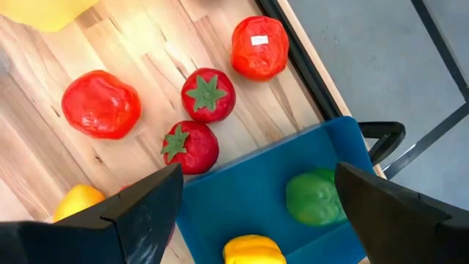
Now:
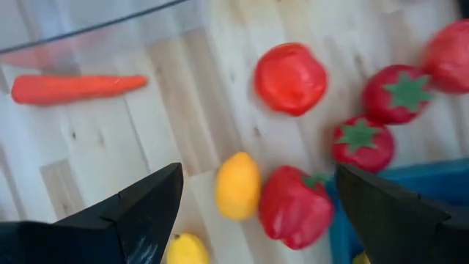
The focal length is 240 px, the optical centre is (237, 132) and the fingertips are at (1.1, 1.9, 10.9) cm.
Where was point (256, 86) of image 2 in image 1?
[68, 119]
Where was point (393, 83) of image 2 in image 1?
[193, 88]
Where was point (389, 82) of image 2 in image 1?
[191, 87]
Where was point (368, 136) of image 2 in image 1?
[182, 141]
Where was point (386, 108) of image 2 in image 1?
[194, 112]
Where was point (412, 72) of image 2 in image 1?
[208, 74]
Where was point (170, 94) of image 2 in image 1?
out of view
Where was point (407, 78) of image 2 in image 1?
[202, 80]
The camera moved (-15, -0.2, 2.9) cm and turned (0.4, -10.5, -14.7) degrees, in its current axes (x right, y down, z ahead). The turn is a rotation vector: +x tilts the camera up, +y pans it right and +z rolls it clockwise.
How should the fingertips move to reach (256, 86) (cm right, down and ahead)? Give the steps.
In image 1: (68, 119)
Lens distortion: small
Corrected for the turn = (68, 119) rotated by (-0.4, 10.5, 14.7) degrees = (134, 89)
Shift in x = 134 − 256 = -122 px
Pixels from centre = 134 − 237 = -103 px
Depth = (focal length × move right − pixels from centre × move ahead) ÷ shift = (240 × (-15) − (-103) × 2.9) ÷ (-122) = (-3600 − (-298.7)) ÷ (-122) = -3301.3 ÷ (-122) = 27.1 cm
Right of the camera = (x − centre x) × depth ÷ focal length = (256 − 237) × 27.1 ÷ 240 = 2.1 cm
Down from the camera = (y − centre y) × depth ÷ focal length = (86 − 132) × 27.1 ÷ 240 = -5.2 cm
From the fingertips = (right, down, depth) − fingertips = (2.1, -5.2, 27.1) − (1.1, 1.9, 10.9) = (1.0, -7.1, 16.2) cm
If I closed now, would that point be between the fingertips? no
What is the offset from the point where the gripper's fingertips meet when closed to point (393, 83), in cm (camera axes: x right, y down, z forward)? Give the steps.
In image 1: (193, 88)
Lens distortion: small
Corrected for the turn = (193, 88) rotated by (-0.4, 10.5, 14.7) degrees = (249, 86)
Shift in x = 249 − 393 = -144 px
Pixels from centre = 249 − 237 = 12 px
Depth = (focal length × move right − pixels from centre × move ahead) ÷ shift = (240 × (-15) − 12 × 2.9) ÷ (-144) = (-3600 − 34.8) ÷ (-144) = -3634.8 ÷ (-144) = 25.2 cm
Right of the camera = (x − centre x) × depth ÷ focal length = (393 − 237) × 25.2 ÷ 240 = 16.4 cm
Down from the camera = (y − centre y) × depth ÷ focal length = (83 − 132) × 25.2 ÷ 240 = -5.1 cm
From the fingertips = (right, down, depth) − fingertips = (16.4, -5.1, 25.2) − (1.1, 1.9, 10.9) = (15.3, -7.0, 14.3) cm
If I closed now, would that point be between the fingertips? no
